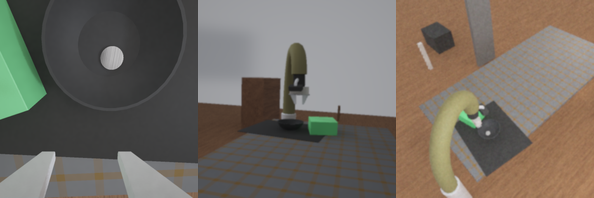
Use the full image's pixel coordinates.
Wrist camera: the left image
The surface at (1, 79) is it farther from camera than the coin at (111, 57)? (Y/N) N
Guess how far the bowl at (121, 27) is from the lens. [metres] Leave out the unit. 0.165
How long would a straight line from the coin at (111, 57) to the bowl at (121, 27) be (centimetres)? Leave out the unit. 3.2
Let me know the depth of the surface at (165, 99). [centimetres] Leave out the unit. 19.4
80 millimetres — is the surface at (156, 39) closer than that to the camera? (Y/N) N
